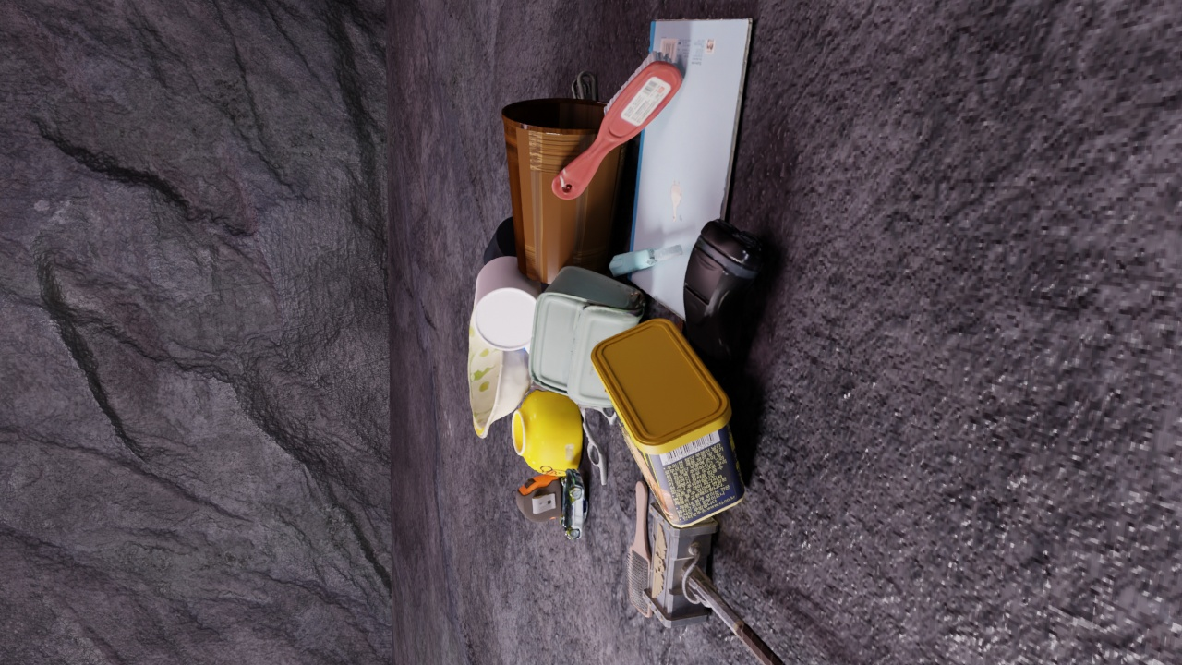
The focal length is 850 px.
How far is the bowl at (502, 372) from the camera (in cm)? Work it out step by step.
Edges: (493, 290), (484, 437)
Actual size parallel to the image plane ≈ 19.2 cm
Apparent size = √((493 - 484)² + (437 - 290)²) = 147 px
Distance = focal length × actual size / apparent size = 850 × 19.2 / 147 = 111.0 cm
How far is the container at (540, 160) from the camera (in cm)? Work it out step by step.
Edges: (528, 100), (547, 284)
Actual size parallel to the image plane ≈ 19.4 cm
Apparent size = √((547 - 528)² + (284 - 100)²) = 185 px
Distance = focal length × actual size / apparent size = 850 × 19.4 / 185 = 89.1 cm
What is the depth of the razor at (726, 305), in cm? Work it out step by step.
Edges: (745, 231), (713, 372)
Actual size parallel to the image plane ≈ 11.3 cm
Apparent size = √((745 - 713)² + (372 - 231)²) = 145 px
Distance = focal length × actual size / apparent size = 850 × 11.3 / 145 = 66.2 cm
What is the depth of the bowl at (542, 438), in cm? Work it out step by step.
Edges: (547, 390), (547, 474)
Actual size parallel to the image plane ≈ 10.5 cm
Apparent size = 474 - 390 = 84 px
Distance = focal length × actual size / apparent size = 850 × 10.5 / 84 = 106.2 cm
